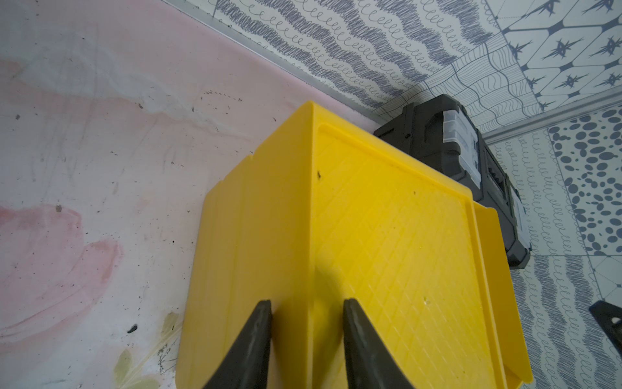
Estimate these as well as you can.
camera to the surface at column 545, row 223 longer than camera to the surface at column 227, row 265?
yep
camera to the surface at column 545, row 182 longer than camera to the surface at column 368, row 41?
yep
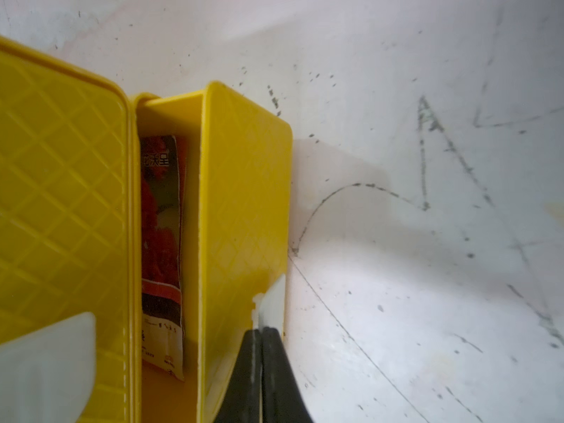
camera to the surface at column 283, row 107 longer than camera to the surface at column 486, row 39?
yep
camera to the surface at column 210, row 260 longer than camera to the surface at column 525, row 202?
nope
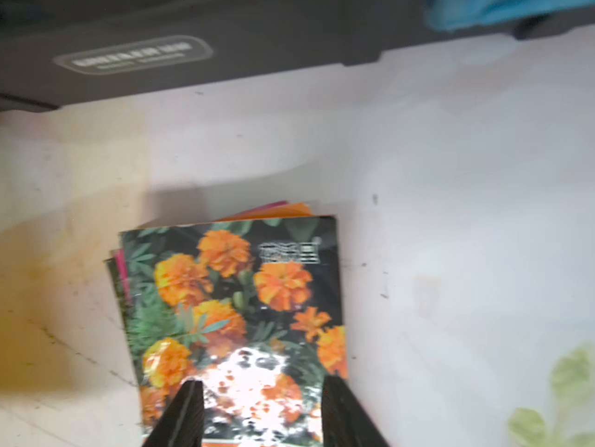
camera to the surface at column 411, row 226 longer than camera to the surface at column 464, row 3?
yep
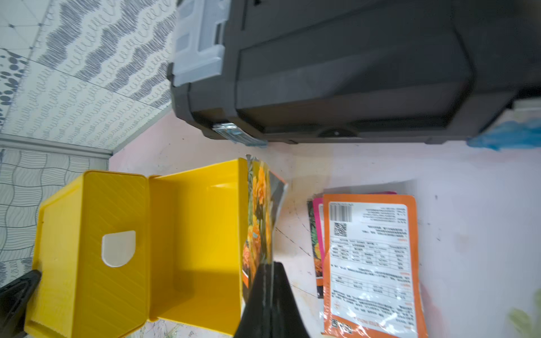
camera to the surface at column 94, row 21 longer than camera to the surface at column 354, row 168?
yep
